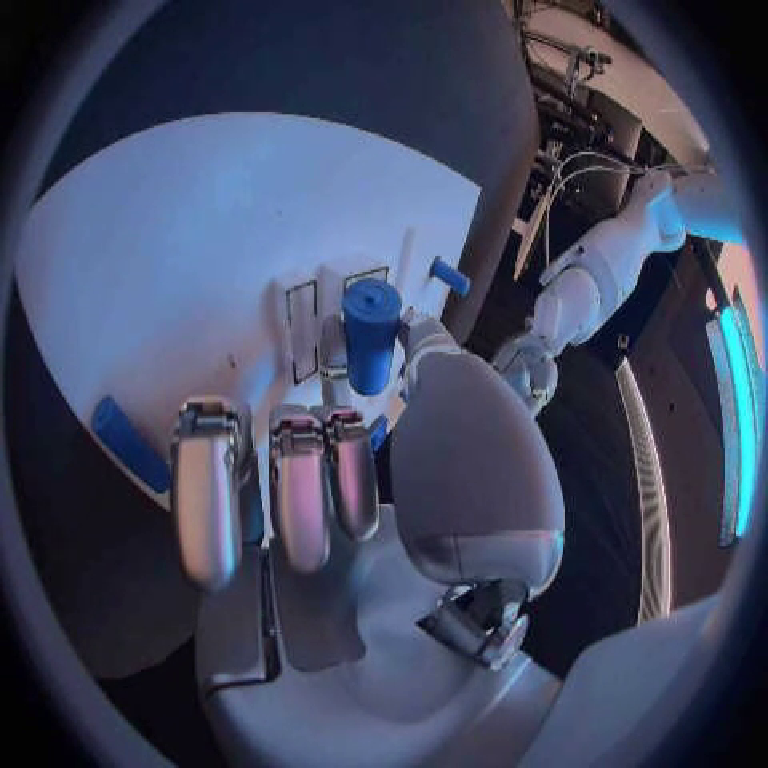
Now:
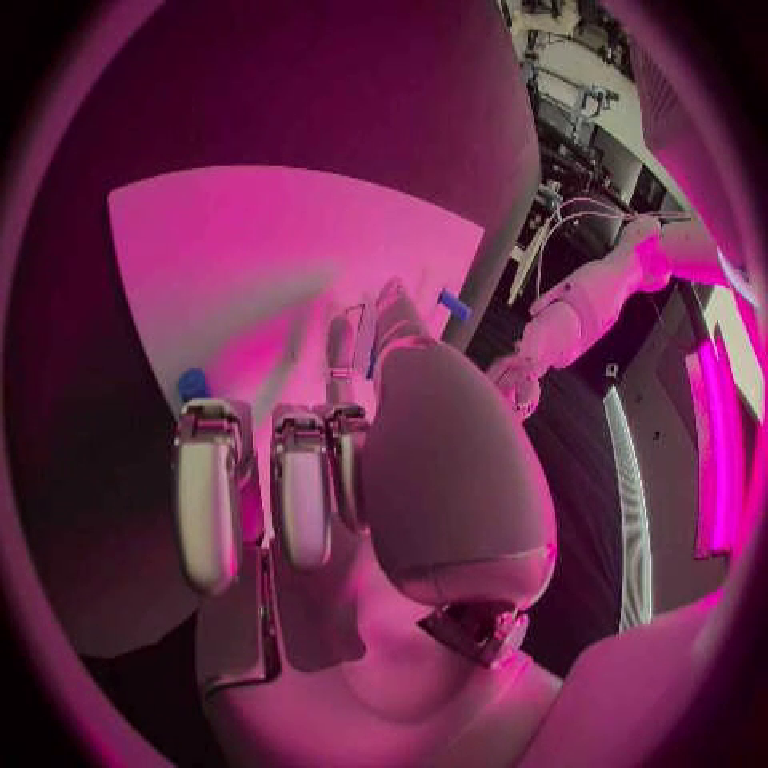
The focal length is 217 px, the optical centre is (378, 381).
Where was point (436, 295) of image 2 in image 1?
[428, 263]
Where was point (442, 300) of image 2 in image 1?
[436, 270]
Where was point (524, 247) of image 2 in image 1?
[525, 219]
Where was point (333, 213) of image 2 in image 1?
[254, 161]
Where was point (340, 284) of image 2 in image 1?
[281, 256]
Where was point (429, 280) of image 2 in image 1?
[417, 247]
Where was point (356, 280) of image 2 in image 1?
[305, 249]
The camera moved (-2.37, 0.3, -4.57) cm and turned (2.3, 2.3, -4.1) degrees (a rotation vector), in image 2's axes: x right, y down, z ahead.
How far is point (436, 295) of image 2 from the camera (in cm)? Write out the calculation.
In image 1: (428, 263)
Lens distortion: too large to triangulate
Depth ≈ 26.9 cm
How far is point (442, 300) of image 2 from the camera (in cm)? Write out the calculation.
In image 1: (436, 270)
Lens distortion: too large to triangulate
Depth ≈ 27.1 cm
